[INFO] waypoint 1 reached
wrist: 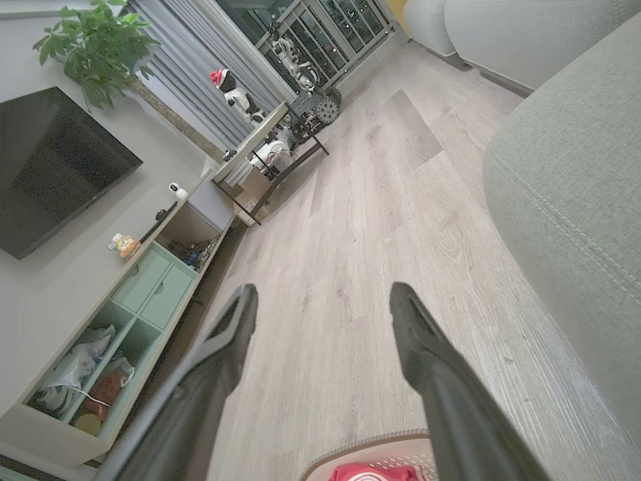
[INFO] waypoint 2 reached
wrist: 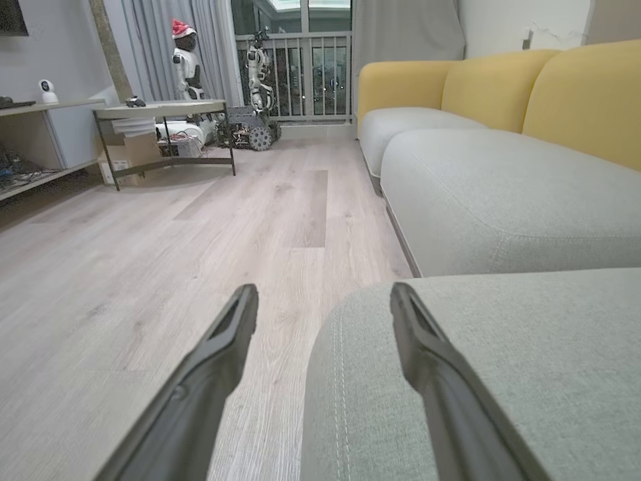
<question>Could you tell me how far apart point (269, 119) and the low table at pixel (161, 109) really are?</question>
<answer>152 cm.</answer>
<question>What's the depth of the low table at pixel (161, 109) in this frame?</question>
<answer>192 cm.</answer>
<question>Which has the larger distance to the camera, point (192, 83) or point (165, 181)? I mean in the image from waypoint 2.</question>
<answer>Point (192, 83).</answer>
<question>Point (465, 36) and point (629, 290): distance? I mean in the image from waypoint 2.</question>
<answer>334 cm.</answer>
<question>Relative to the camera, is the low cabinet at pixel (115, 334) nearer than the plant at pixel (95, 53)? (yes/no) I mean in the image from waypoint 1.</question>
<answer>Yes.</answer>
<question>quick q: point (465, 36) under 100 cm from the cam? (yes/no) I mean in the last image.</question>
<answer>No.</answer>
